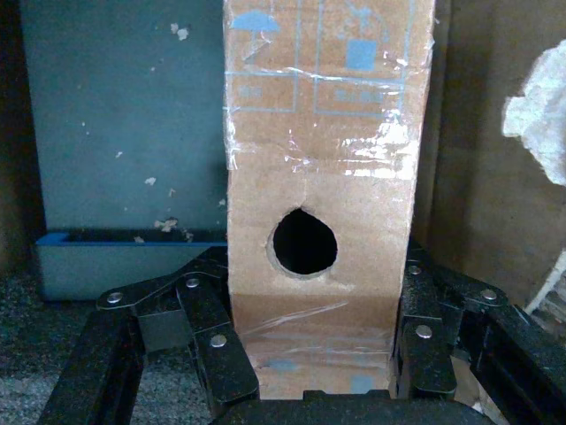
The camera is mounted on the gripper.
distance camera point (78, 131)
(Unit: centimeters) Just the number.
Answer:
24.0
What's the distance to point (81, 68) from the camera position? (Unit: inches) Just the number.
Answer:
9.1
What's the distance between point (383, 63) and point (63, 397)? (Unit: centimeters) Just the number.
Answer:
10.0
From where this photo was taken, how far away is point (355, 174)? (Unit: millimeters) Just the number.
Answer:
99
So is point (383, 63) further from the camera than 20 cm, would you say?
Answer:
nope
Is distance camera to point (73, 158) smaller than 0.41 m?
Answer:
yep
